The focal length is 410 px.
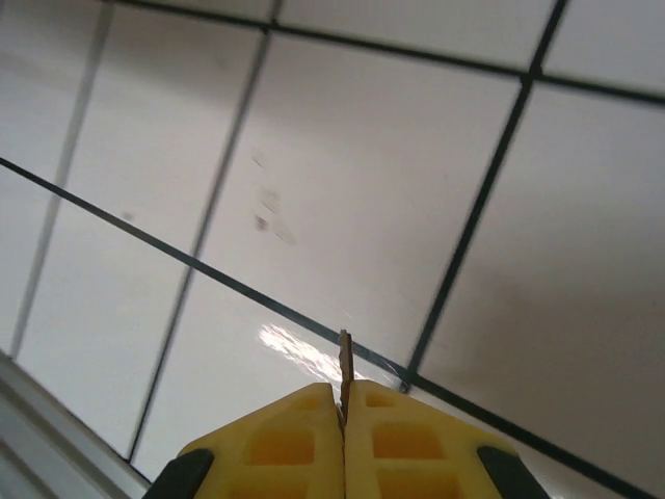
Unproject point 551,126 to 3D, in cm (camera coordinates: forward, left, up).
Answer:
(11.9, -6.4, 3.7)

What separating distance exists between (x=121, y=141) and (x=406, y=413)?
0.19 m

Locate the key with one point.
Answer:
(343,359)

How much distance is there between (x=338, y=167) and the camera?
147 millimetres

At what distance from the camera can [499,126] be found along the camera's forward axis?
0.12 metres

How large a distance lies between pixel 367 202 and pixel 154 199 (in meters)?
0.10

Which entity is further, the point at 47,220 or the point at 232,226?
the point at 47,220

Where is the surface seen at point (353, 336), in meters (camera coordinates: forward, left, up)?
(0.143, -0.008, -0.029)

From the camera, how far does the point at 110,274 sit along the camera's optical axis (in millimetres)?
195

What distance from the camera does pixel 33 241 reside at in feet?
0.72

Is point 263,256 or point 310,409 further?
point 263,256

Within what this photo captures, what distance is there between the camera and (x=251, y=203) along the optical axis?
0.532ft

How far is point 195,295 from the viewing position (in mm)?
173

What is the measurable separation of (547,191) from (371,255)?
2.25 inches

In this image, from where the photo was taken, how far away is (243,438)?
0.222ft

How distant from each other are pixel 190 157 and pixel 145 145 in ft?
0.09

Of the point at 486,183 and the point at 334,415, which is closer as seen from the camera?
the point at 334,415

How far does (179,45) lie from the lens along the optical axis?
0.594 feet
